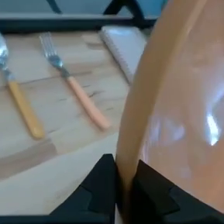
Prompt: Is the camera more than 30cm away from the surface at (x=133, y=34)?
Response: Yes.

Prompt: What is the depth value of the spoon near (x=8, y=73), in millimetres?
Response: 384

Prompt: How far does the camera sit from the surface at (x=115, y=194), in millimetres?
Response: 74

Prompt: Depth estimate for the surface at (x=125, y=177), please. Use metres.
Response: 0.087

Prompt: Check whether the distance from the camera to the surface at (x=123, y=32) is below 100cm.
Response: Yes.

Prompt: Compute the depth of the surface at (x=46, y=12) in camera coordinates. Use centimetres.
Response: 195.7

